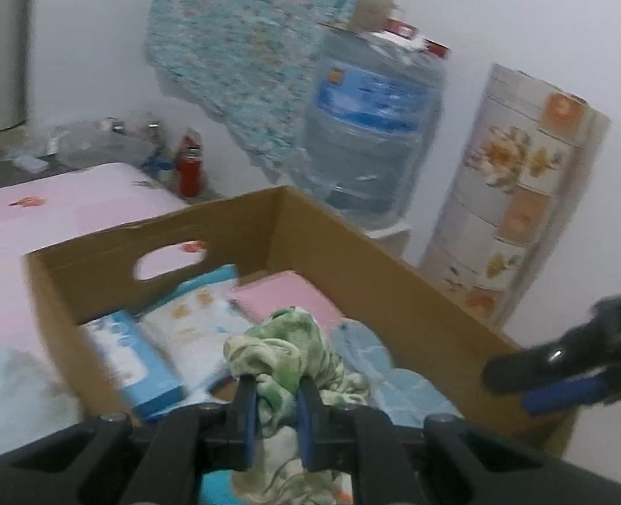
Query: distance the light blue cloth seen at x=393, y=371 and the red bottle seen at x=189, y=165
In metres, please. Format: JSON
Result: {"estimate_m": 1.408}
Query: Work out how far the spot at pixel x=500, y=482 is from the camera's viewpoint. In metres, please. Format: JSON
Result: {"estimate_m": 0.064}
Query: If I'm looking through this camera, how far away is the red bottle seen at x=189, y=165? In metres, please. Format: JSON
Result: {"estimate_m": 1.608}
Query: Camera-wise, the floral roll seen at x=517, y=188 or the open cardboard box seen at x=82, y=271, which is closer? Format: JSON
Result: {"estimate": "open cardboard box"}
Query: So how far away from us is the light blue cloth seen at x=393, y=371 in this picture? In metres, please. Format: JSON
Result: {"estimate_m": 0.382}
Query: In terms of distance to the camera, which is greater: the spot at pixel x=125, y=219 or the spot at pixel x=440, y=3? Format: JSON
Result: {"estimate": "spot at pixel x=440, y=3"}
